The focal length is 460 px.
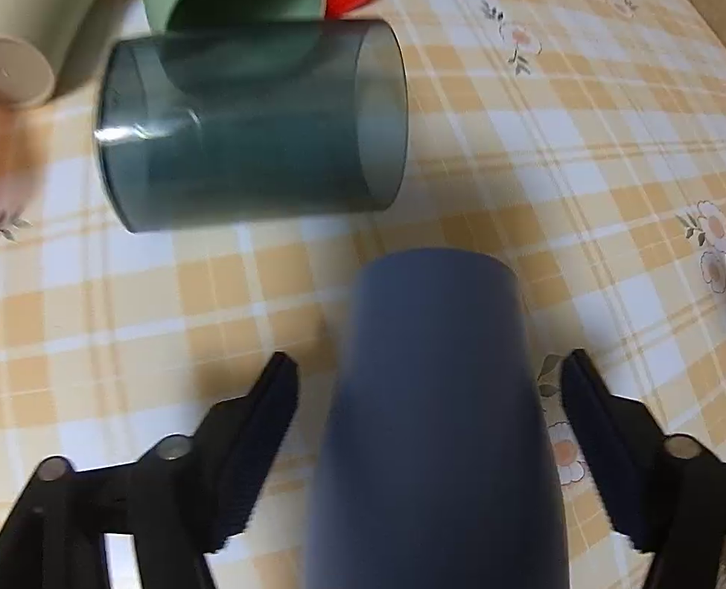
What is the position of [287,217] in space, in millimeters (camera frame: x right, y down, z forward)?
(-28, -27, 164)

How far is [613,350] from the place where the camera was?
0.612 ft

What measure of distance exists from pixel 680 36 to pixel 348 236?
1.387 ft

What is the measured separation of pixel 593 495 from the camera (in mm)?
162

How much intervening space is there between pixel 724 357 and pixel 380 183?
21.9 centimetres

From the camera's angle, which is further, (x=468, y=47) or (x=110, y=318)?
(x=468, y=47)

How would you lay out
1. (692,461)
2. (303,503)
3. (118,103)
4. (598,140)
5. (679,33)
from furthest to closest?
(679,33) > (598,140) > (303,503) > (118,103) > (692,461)

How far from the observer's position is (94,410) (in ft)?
0.452

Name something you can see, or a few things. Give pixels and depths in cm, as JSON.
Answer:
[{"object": "dark blue-grey cup", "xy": [441, 456], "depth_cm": 8.6}, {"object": "checked tablecloth", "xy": [578, 129], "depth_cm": 23.0}]

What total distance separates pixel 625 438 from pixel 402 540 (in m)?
0.046

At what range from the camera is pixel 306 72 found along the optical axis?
118 mm

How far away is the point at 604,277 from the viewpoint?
19.8 cm

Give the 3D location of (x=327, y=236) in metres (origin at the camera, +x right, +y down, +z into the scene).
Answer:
(-0.014, -0.022, 0.177)

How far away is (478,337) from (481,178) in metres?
0.115

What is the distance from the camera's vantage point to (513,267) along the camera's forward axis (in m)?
0.189

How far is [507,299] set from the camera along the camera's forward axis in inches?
4.84

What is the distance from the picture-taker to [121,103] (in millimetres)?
107

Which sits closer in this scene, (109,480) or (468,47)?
(109,480)
